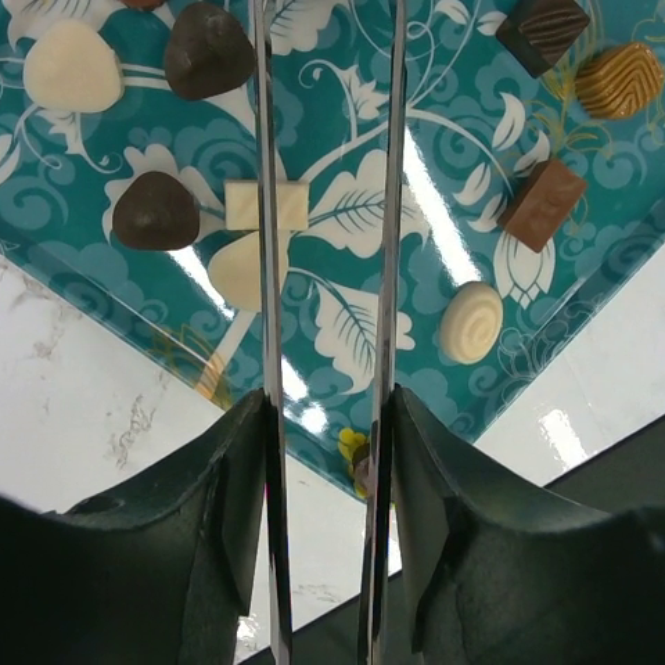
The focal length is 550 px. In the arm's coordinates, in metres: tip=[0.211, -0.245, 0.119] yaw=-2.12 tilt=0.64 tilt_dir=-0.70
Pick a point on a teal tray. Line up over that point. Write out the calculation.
Teal tray: at (28, 176)
Spot straight below the gripper: (306, 319)
Gap right in the picture ~ -0.112 m
Gap up in the picture ~ 0.064 m
Picture right, in the arm's axes = (cos(yaw), sin(yaw)) = (cos(-2.12), sin(-2.12)) = (-0.522, -0.853)
Picture up, in the arm's axes = (-sin(yaw), cos(yaw)) = (0.853, -0.522)
Move = gap right * picture right + gap up * picture up = -0.112 * (-0.522, -0.853) + 0.064 * (0.853, -0.522) = (0.113, 0.062) m
Goal = tip + move = (0.211, -0.245) + (0.113, 0.062) = (0.324, -0.183) m
Distance to move = sqrt(0.113**2 + 0.062**2) = 0.129 m
Lined up before the move (within 0.02 m)? 0.129 >= 0.02, so no
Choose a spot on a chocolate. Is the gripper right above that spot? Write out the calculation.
Chocolate: at (539, 28)
Spot straight below the gripper: (306, 319)
Gap right in the picture ~ 0.094 m
Gap up in the picture ~ 0.118 m
Picture right, in the arm's axes = (cos(yaw), sin(yaw)) = (cos(-2.12), sin(-2.12)) = (-0.522, -0.853)
Picture up, in the arm's axes = (-sin(yaw), cos(yaw)) = (0.853, -0.522)
Move = gap right * picture right + gap up * picture up = 0.094 * (-0.522, -0.853) + 0.118 * (0.853, -0.522) = (0.052, -0.142) m
Goal = tip + move = (0.211, -0.245) + (0.052, -0.142) = (0.263, -0.387) m
Distance to move = sqrt(0.052**2 + (-0.142)**2) = 0.151 m
Lined up (within 0.02 m)? 0.151 >= 0.02, so no
